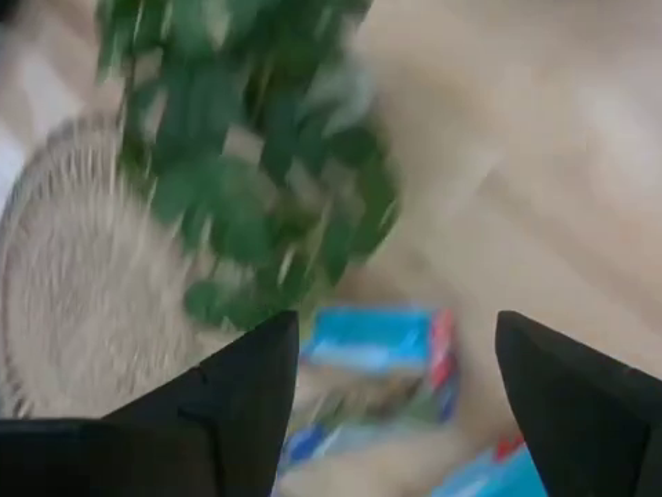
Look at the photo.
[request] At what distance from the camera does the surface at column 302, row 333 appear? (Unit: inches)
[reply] 10.8 in
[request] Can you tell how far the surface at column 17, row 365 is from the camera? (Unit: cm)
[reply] 47.5 cm
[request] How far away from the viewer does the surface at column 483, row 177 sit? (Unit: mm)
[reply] 238 mm
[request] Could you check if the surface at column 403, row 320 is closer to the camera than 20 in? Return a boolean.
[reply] true
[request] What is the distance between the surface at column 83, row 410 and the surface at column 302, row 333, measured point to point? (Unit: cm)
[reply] 26.7 cm
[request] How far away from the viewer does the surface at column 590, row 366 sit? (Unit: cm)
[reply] 7.3 cm
